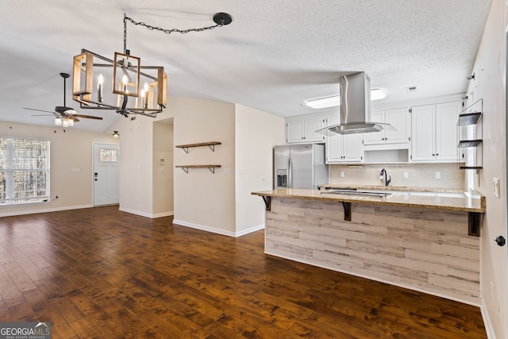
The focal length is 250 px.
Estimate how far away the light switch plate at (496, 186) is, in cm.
163.7
